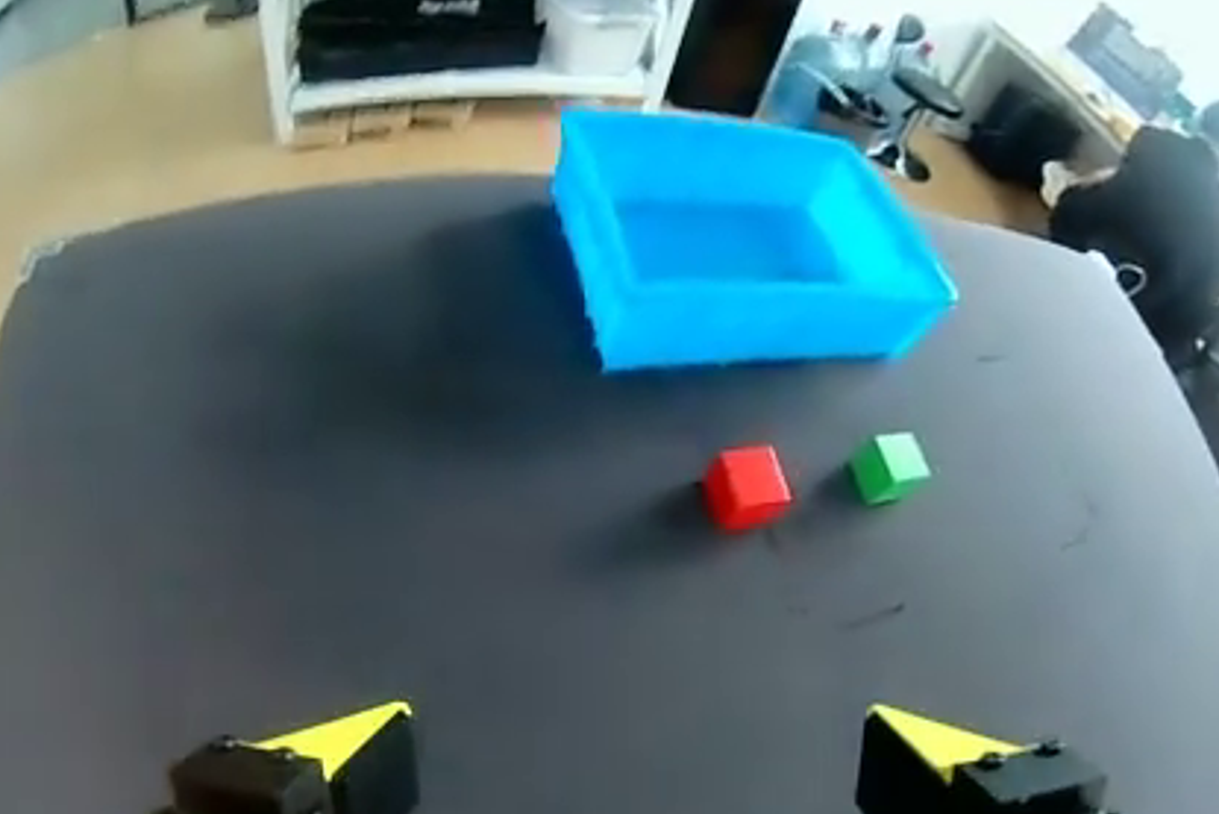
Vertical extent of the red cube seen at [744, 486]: 31 mm
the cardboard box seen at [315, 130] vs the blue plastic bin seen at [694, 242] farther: the cardboard box
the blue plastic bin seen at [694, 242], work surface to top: 73 mm
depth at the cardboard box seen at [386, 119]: 1390 mm
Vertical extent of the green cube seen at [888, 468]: 30 mm
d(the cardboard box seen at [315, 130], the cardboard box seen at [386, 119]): 204 mm
